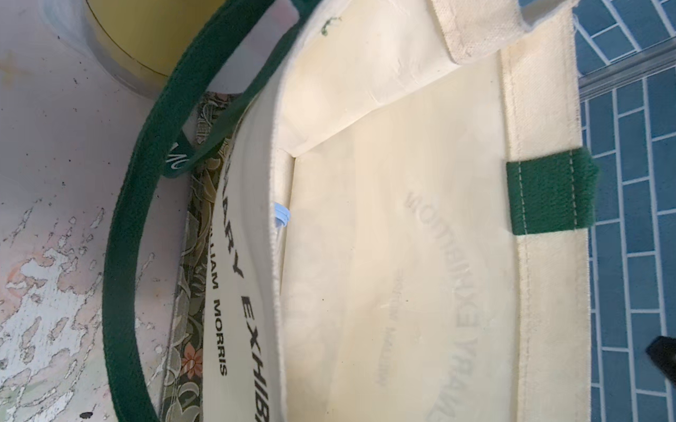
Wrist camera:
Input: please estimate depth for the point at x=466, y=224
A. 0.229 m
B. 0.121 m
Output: A
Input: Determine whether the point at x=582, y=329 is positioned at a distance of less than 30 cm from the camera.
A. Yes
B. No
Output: A
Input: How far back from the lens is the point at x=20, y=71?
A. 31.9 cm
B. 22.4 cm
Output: B
